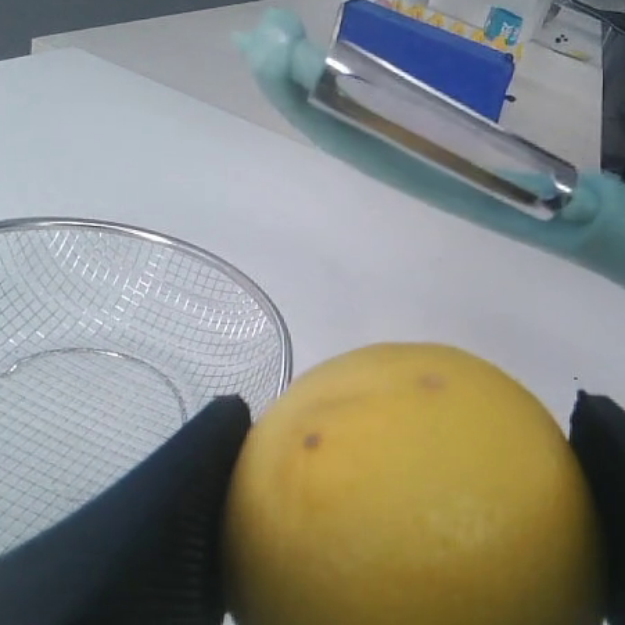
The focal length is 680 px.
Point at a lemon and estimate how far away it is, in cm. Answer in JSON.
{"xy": [412, 492], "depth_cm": 8.7}
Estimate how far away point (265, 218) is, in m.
0.579
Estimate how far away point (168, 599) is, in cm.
7.8
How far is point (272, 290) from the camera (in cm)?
49.5
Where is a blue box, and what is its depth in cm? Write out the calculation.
Pixel: (426, 64)
Edge pixels: (340, 24), (507, 89)
Apparent span = sqrt((507 - 340)^2 + (89 - 24)^2) = 179 px
True span ≈ 26.8 cm
Depth = focal length * true span / apparent span = 680 * 26.8 / 179 = 101.8 cm
